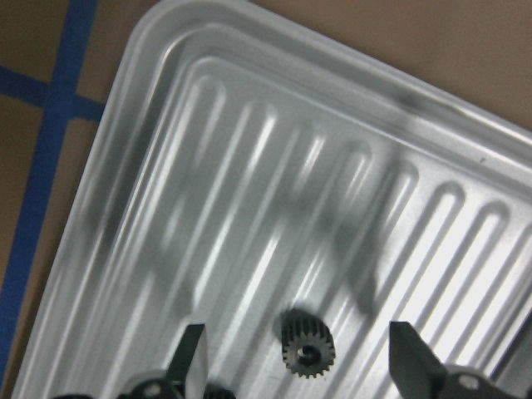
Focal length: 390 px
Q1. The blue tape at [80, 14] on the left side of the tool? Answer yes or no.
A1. Yes.

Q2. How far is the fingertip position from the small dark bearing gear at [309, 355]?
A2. Roughly 0.3 in.

